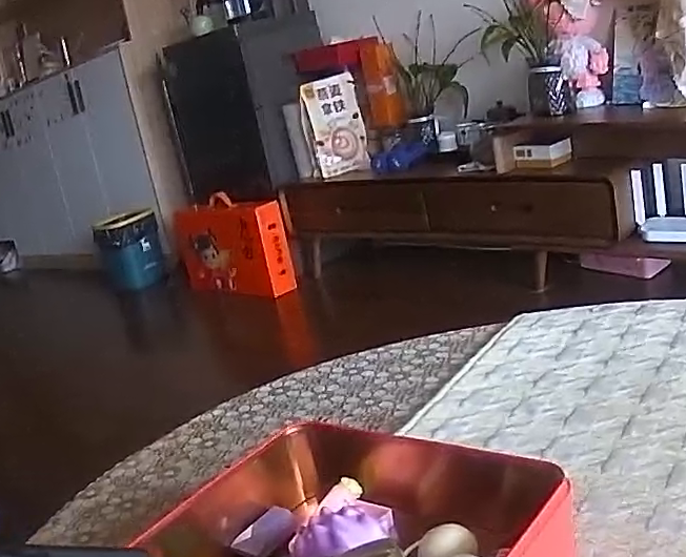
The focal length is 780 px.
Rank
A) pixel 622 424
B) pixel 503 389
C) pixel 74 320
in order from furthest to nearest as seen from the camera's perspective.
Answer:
pixel 74 320, pixel 503 389, pixel 622 424

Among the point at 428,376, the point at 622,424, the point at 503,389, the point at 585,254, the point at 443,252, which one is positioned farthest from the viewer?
the point at 443,252

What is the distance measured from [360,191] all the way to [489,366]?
69.90 inches

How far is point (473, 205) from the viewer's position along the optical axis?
6.902 feet

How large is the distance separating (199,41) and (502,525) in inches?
96.88

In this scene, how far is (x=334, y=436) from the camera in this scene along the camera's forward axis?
44.8cm

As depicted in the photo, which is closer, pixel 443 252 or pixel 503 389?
pixel 503 389

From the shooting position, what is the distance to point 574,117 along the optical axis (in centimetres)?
193.5

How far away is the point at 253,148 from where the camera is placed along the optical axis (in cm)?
259.1

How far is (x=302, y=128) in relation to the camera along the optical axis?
2.490 metres

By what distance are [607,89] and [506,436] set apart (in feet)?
5.721

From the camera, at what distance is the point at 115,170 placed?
3212 mm

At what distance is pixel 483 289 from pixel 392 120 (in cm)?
67.5

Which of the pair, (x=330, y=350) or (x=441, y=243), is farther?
(x=441, y=243)

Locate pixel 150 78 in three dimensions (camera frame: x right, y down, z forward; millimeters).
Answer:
(-750, -803, 2969)

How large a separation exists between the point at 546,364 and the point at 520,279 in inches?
64.35

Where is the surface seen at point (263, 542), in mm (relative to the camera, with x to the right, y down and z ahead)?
(-46, 147, 421)

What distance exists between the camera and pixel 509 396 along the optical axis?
1.853 ft

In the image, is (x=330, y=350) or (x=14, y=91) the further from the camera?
(x=14, y=91)

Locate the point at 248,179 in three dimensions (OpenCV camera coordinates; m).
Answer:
(-0.319, -0.342, 2.657)

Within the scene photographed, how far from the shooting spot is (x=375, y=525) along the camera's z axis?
0.365 meters

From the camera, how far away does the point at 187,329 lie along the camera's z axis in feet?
8.169

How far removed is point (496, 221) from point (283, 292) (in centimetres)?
79.2
